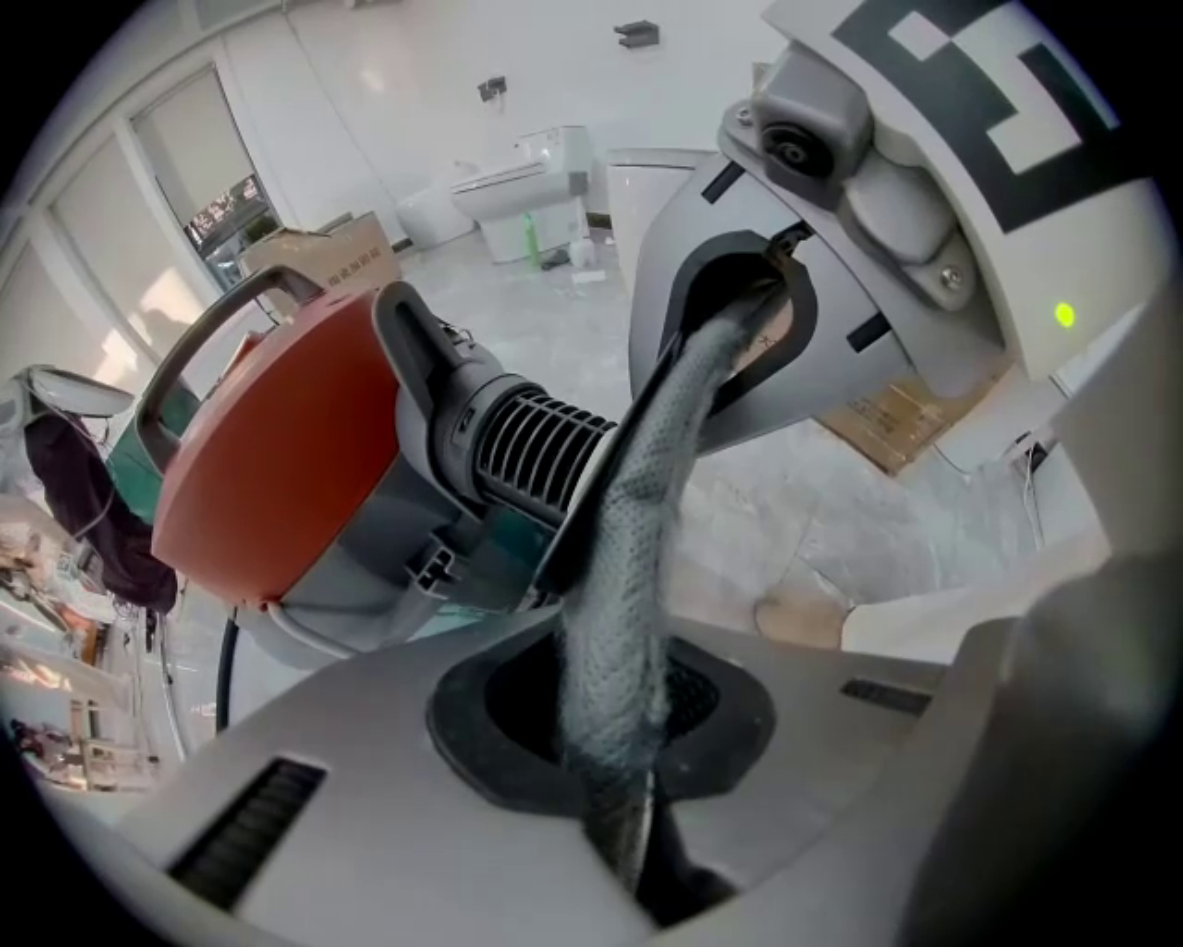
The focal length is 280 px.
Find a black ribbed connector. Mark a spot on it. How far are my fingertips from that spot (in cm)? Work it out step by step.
Where the fingertips would meet: pixel (608, 597), depth ≈ 11.0 cm
Black ribbed connector: pixel (536, 444), depth ≈ 9.1 cm
Ahead = object depth - fingertip depth = 9.1 - 11.0 = -1.9 cm
Right of the fingertips ≈ -2.6 cm
Down from the fingertips ≈ -6.1 cm
Straight-line distance = √(ahead² + right² + down²) = √((-1.9)² + (-2.6)² + (-6.1)²) = 6.9 cm
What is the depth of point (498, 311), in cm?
93.1
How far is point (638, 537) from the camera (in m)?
0.070
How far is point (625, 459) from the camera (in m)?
0.072
